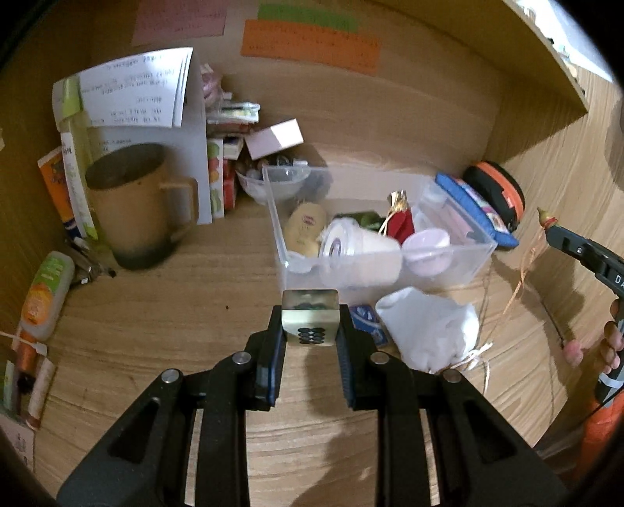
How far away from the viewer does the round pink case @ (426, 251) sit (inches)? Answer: 7.8
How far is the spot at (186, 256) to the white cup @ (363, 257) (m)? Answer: 0.193
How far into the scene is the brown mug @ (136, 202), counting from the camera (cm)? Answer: 16.8
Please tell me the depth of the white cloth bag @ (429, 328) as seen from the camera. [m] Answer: 0.173
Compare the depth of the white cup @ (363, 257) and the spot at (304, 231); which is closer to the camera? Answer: white cup @ (363, 257)
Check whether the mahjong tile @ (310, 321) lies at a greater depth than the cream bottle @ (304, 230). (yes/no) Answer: No
